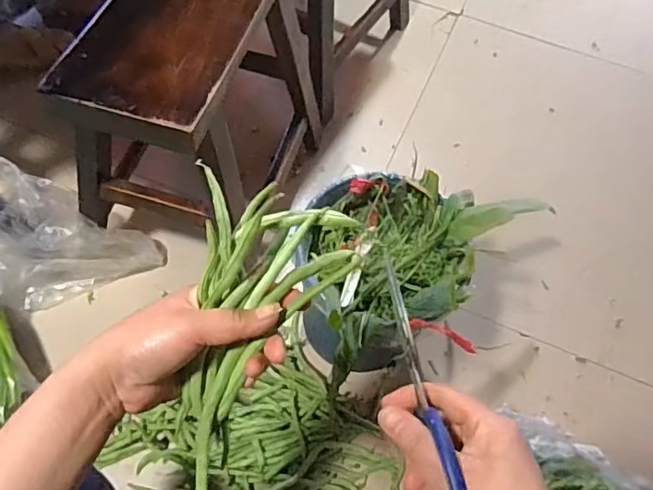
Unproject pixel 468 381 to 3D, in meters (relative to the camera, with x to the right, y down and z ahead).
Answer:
(0.231, 0.223, 0.903)

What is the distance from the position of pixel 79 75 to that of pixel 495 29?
1.02m

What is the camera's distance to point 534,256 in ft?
3.34

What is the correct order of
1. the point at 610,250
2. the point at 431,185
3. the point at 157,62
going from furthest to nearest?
the point at 610,250
the point at 431,185
the point at 157,62

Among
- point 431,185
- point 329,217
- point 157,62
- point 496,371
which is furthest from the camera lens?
point 496,371

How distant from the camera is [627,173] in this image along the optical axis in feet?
3.70

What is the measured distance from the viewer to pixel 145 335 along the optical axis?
339 mm

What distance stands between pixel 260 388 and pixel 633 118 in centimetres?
96.2

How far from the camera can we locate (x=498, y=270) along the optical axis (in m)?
0.99

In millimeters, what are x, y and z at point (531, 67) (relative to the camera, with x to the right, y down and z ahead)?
(458, -397, 1252)

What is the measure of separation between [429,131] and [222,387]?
2.952 feet

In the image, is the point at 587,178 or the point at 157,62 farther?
the point at 587,178

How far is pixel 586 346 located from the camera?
94.3cm

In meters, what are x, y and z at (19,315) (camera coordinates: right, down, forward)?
(-0.512, 0.117, 0.888)

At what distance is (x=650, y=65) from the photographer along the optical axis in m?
1.26

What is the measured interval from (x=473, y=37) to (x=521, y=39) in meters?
0.11

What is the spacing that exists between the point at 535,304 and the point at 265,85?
0.67 metres

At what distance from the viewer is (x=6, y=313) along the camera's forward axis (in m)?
0.87

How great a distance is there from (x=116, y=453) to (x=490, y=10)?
48.82 inches

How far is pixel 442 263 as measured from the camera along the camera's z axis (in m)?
0.73

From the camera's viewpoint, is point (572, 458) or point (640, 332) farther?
point (640, 332)

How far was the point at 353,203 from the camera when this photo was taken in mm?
787

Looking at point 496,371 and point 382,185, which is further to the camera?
point 496,371
